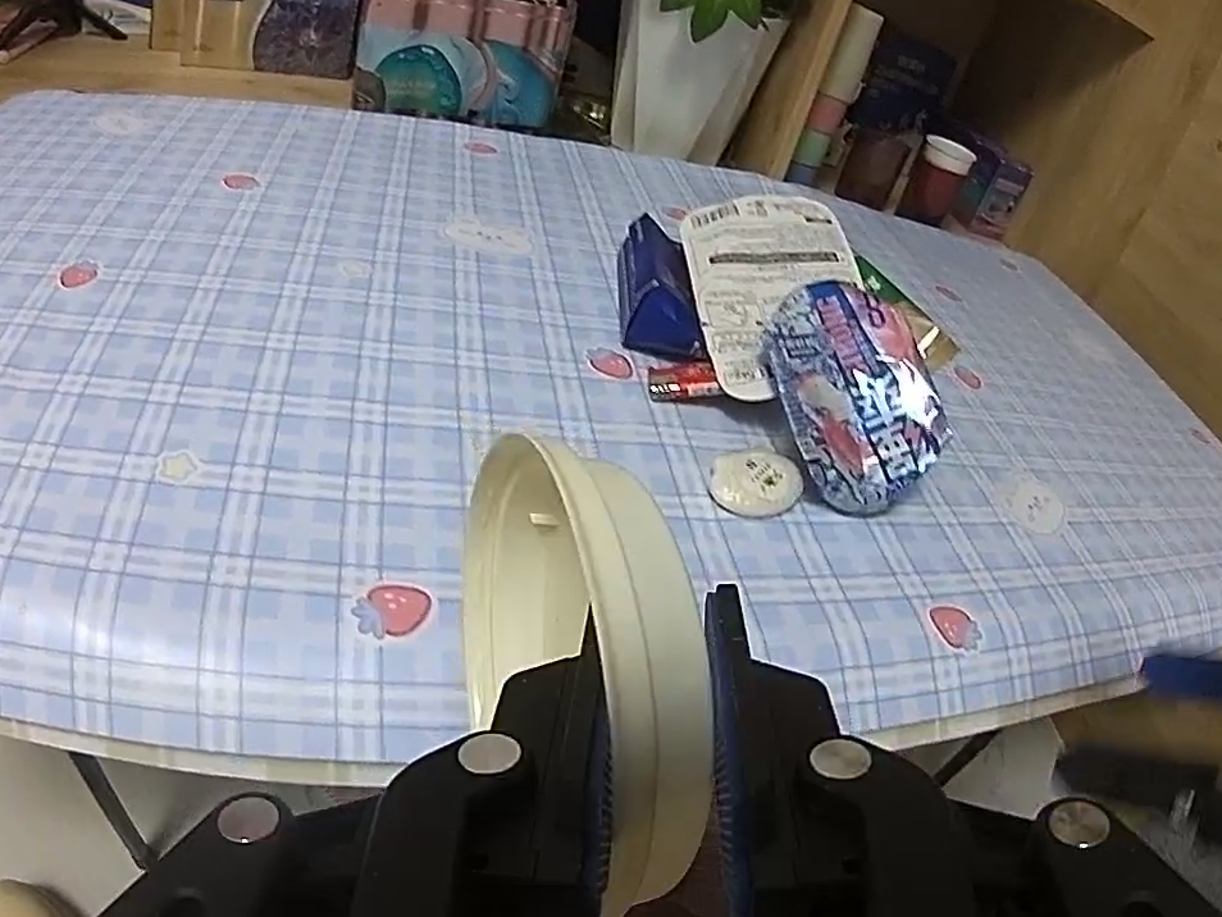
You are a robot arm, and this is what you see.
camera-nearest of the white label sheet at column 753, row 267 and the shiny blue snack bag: the shiny blue snack bag
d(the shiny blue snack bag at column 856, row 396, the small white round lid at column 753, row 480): 7.7 centimeters
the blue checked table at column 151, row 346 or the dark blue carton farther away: the dark blue carton
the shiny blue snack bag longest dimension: 12.6 centimeters
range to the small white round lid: 38.0 centimeters
